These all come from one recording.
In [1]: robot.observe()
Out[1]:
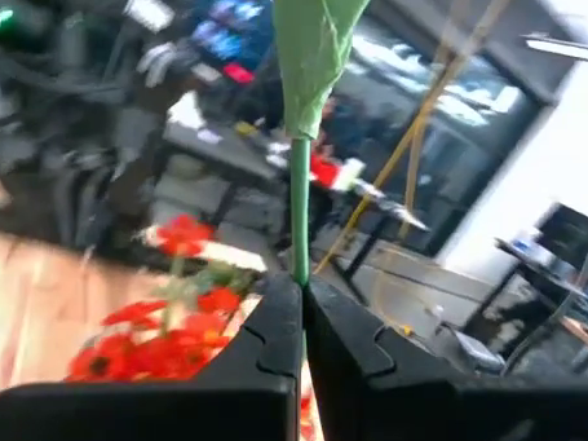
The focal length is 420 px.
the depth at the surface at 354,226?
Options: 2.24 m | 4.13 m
4.13 m
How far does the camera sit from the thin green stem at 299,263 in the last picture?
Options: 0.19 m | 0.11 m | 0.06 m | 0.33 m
0.11 m
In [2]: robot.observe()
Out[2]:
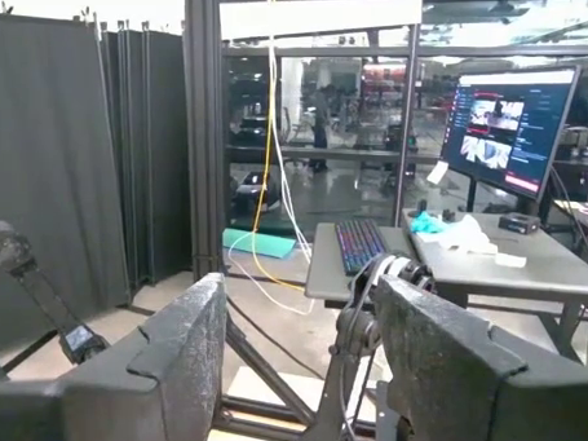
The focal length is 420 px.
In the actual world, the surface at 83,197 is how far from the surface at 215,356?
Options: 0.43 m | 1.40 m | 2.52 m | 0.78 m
2.52 m
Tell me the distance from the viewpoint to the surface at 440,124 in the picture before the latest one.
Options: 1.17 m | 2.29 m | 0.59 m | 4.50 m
4.50 m
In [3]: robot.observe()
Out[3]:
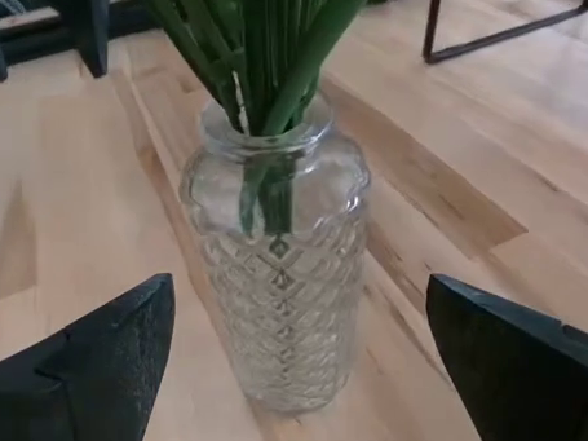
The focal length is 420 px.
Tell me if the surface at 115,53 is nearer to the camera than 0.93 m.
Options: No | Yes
Yes
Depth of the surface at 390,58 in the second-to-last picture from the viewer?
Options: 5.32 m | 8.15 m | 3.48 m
3.48 m
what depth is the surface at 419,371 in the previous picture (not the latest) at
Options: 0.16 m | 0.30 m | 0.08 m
0.08 m
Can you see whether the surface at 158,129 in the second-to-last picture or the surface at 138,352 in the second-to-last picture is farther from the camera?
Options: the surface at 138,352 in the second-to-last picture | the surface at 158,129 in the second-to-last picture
the surface at 158,129 in the second-to-last picture
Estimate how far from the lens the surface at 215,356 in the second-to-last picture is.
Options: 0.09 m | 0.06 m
0.09 m
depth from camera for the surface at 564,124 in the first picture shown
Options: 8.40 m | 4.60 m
4.60 m
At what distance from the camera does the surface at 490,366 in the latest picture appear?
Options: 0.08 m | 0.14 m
0.08 m
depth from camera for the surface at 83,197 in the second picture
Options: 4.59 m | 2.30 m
2.30 m
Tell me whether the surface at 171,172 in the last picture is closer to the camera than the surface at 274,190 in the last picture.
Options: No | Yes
No
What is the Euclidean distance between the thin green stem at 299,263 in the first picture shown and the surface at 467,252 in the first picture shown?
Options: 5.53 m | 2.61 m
5.53 m
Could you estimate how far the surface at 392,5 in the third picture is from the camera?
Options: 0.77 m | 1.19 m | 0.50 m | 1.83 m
0.50 m
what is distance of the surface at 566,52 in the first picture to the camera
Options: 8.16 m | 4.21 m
4.21 m
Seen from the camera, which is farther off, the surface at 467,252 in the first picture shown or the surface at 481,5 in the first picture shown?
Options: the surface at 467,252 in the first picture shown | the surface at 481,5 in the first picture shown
the surface at 467,252 in the first picture shown
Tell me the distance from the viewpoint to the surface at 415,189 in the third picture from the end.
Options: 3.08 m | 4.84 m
4.84 m
